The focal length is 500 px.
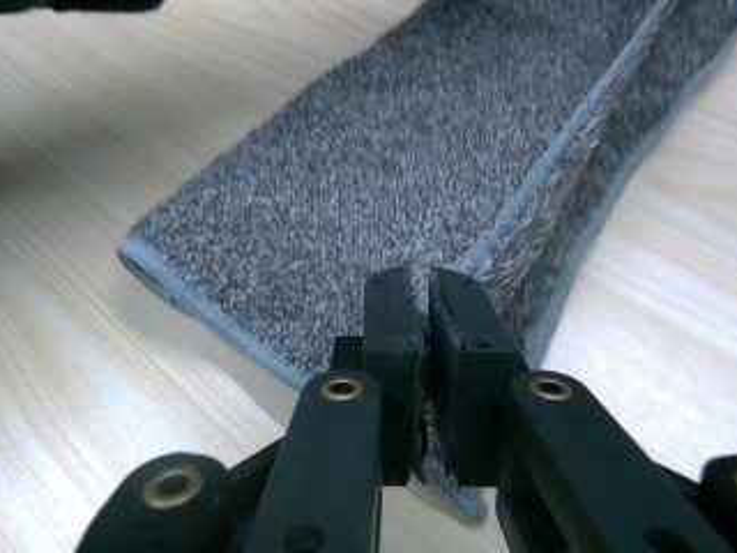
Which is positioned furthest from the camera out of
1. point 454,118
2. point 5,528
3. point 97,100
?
point 97,100

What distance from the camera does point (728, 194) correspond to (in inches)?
7.06

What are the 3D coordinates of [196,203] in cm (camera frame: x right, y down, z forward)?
(-5.9, -2.5, 17.4)

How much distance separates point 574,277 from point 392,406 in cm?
10.7

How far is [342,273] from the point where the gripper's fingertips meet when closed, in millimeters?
49

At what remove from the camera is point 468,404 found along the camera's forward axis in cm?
7.6

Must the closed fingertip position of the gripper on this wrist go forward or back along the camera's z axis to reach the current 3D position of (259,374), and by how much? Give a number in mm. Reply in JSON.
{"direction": "forward", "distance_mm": 34}

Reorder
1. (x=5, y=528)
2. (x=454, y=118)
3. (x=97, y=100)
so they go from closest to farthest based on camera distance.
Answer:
(x=5, y=528) → (x=454, y=118) → (x=97, y=100)

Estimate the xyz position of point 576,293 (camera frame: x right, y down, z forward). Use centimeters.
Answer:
(6.7, 0.6, 16.0)

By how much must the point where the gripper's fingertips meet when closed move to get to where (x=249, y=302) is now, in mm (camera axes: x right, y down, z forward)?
(-46, 1, 38)

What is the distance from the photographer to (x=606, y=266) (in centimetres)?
16.5

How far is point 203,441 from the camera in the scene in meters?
0.140

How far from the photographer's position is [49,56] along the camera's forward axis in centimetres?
25.5

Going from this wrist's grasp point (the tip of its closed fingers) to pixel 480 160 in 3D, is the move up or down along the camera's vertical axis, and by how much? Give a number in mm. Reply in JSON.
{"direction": "up", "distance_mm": 48}

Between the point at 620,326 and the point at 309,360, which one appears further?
the point at 620,326

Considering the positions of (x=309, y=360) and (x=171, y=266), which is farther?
(x=171, y=266)

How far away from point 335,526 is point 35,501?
12.7 cm

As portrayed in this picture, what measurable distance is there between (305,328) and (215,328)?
2.7 centimetres

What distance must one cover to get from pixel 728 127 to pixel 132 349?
0.784ft

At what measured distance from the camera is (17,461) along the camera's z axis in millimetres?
140

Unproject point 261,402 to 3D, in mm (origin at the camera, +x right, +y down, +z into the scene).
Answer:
(-30, 36, 143)

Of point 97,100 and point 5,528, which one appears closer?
point 5,528

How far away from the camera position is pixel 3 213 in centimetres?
19.5

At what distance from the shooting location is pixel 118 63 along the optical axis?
0.248 meters

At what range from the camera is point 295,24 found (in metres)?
0.259

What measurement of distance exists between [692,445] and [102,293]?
0.185m

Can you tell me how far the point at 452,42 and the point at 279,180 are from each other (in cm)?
10.8
